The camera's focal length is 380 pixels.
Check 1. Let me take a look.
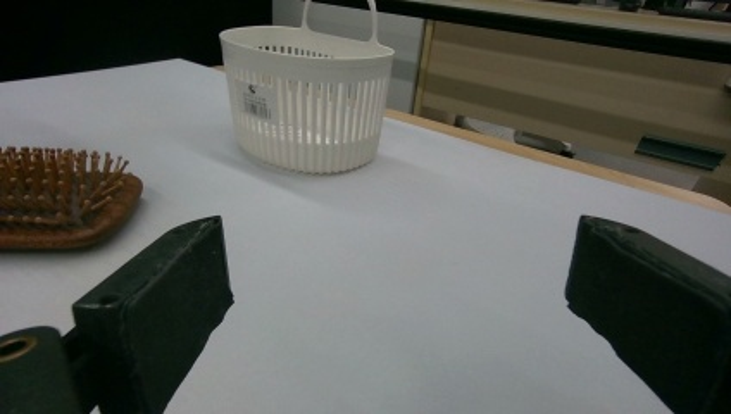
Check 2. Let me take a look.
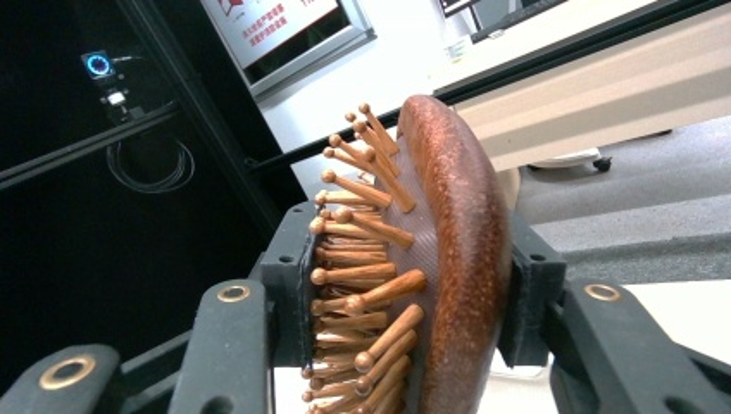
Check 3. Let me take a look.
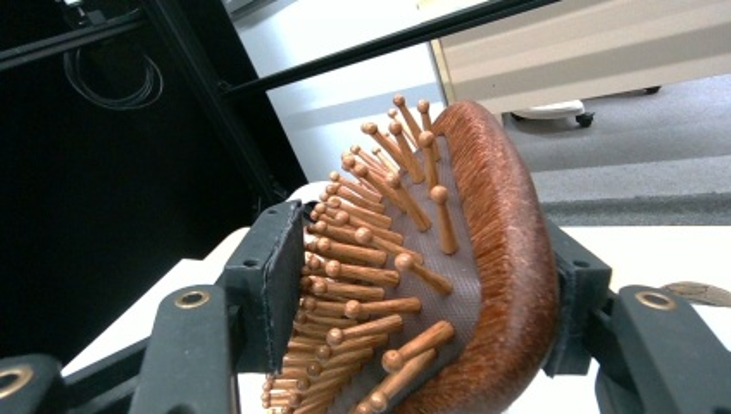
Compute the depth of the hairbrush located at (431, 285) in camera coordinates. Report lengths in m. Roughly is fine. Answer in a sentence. It's roughly 0.09 metres from the lens.
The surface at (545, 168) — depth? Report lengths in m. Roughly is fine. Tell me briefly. 1.46 metres from the camera.
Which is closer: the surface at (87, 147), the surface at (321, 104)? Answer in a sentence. That would be the surface at (87, 147).
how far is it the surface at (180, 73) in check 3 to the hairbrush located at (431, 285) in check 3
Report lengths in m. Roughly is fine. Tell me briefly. approx 1.50 metres
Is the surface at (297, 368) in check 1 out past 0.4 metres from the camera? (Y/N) N
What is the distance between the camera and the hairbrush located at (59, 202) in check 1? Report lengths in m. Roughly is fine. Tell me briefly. About 0.22 metres from the camera.
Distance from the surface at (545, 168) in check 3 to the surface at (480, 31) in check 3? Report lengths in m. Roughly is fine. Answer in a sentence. I'd say 0.62 metres.
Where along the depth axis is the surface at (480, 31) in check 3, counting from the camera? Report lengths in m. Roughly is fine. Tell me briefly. 1.13 metres or so.
